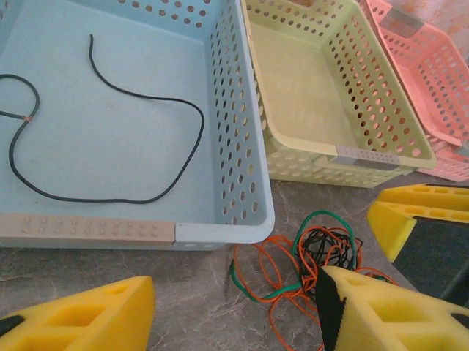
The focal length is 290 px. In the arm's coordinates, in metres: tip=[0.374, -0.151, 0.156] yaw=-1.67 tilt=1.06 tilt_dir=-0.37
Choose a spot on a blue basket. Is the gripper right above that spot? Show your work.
Blue basket: pixel (249, 146)
Where the gripper would land: (150, 319)
Offset right in the image ≈ 0.044 m
Offset up in the image ≈ 0.115 m
Image right, in the arm's axes = (cos(yaw), sin(yaw)) = (cos(-1.67), sin(-1.67)) = (-0.099, -0.995)
Image up, in the arm's axes = (-sin(yaw), cos(yaw)) = (0.995, -0.099)
Move = offset right × image right + offset up × image up = 0.044 × (-0.099, -0.995) + 0.115 × (0.995, -0.099) = (0.110, -0.055) m
Target = tip + move = (0.374, -0.151) + (0.110, -0.055) = (0.484, -0.206) m
Distance to move = √(0.110² + (-0.055)²) = 0.123 m
Lined up (within 0.02 m)? 0.123 ≥ 0.02, so no
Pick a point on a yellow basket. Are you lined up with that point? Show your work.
Yellow basket: pixel (366, 157)
Where the gripper would land: (150, 319)
Offset right in the image ≈ 0.155 m
Offset up in the image ≈ 0.129 m
Image right, in the arm's axes = (cos(yaw), sin(yaw)) = (cos(-1.67), sin(-1.67)) = (-0.099, -0.995)
Image up, in the arm's axes = (-sin(yaw), cos(yaw)) = (0.995, -0.099)
Move = offset right × image right + offset up × image up = 0.155 × (-0.099, -0.995) + 0.129 × (0.995, -0.099) = (0.113, -0.167) m
Target = tip + move = (0.374, -0.151) + (0.113, -0.167) = (0.487, -0.318) m
Distance to move = √(0.113² + (-0.167)²) = 0.202 m
Lined up (within 0.02 m)? 0.202 ≥ 0.02, so no
